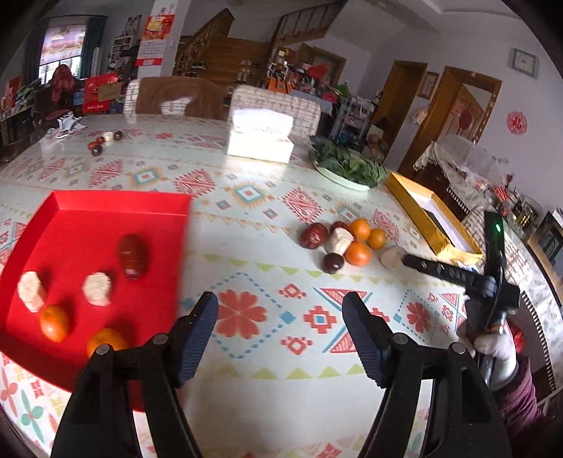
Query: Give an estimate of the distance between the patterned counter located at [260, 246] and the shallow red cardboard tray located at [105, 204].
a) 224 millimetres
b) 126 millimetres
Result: a
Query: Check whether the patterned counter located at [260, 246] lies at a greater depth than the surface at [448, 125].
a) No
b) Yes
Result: a
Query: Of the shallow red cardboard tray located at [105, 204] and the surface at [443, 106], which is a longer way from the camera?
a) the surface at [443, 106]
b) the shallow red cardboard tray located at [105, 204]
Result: a
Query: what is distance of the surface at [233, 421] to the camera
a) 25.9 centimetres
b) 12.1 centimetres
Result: b
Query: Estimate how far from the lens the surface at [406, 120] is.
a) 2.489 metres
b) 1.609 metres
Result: a
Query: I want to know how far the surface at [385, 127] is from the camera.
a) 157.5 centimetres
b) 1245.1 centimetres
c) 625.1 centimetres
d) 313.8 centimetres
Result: d
